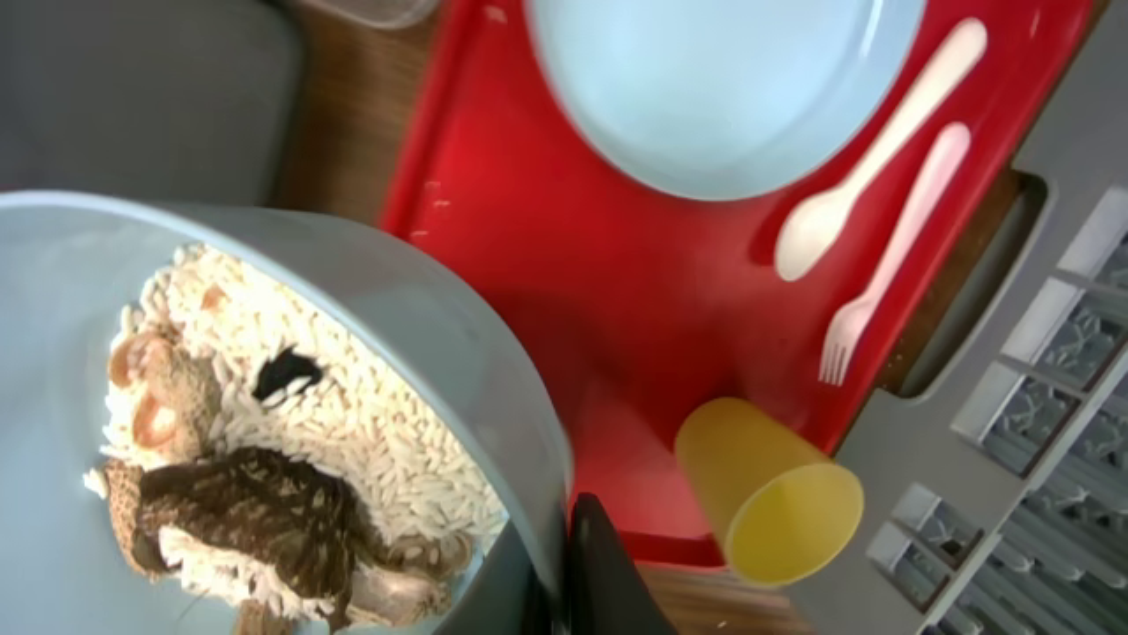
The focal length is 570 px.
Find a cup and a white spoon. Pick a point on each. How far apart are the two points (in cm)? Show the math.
Cup: pixel (813, 501), depth ≈ 29.0 cm
White spoon: pixel (816, 221), depth ≈ 29.6 cm
Difference across the image ≈ 14.4 cm
Depth difference = 29.6 - 29.0 = 0.6 cm
Total distance = sqrt(difference across the image^2 + depth difference^2) = sqrt(14.4^2 + 0.6^2) = 14.4 cm
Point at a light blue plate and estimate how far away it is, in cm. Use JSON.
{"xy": [718, 90], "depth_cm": 26.6}
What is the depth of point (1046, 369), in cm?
29.6
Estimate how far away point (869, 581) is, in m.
0.351
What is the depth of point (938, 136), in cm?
30.1
